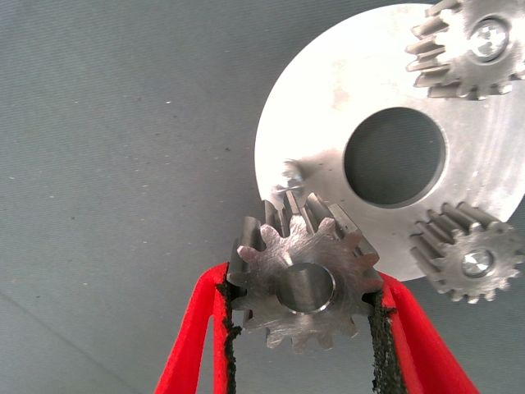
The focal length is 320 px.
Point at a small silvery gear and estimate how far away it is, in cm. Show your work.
Location: (467, 252)
Edges: (446, 292), (487, 213)
Size in the image = √((487 − 446)² + (292 − 213)²) = 89 px
Real size ≈ 4.0 cm
Depth = focal length × real size ÷ size in the image = 320 × 4.0 ÷ 89 = 14.4 cm
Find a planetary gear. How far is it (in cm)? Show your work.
Location: (301, 270)
Edges: (253, 218), (346, 334)
Size in the image = √((346 − 253)² + (334 − 218)²) = 149 px
Real size ≈ 4.1 cm
Depth = focal length × real size ÷ size in the image = 320 × 4.1 ÷ 149 = 8.8 cm
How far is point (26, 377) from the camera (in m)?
0.214
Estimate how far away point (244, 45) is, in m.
0.148
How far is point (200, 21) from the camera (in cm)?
14.5
